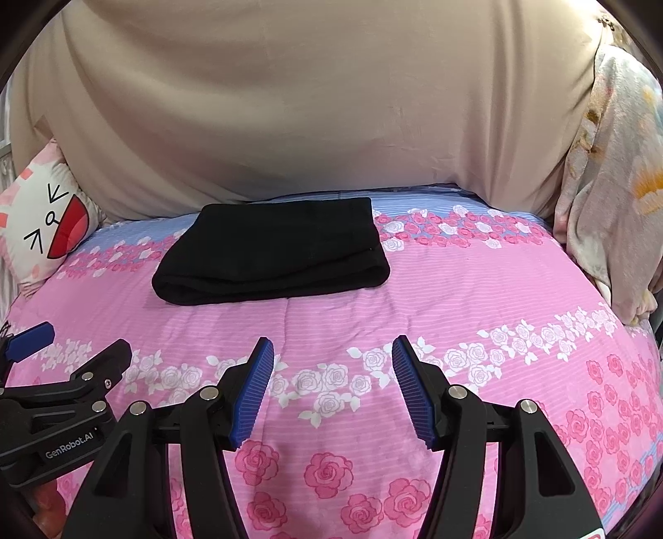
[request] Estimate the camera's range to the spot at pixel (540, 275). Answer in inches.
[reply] Approximately 12.9 in.
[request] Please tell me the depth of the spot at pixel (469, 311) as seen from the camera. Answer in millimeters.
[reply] About 281 mm from the camera.
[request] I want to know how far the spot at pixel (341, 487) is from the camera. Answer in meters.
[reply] The camera is 0.144 m from the spot at pixel (341, 487).
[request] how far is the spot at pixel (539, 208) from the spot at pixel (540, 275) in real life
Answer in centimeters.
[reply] About 27.8 cm apart.
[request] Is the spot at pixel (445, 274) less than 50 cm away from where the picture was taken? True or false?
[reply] True.
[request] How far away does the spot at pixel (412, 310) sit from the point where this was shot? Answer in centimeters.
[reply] Somewhere near 28.9 cm.
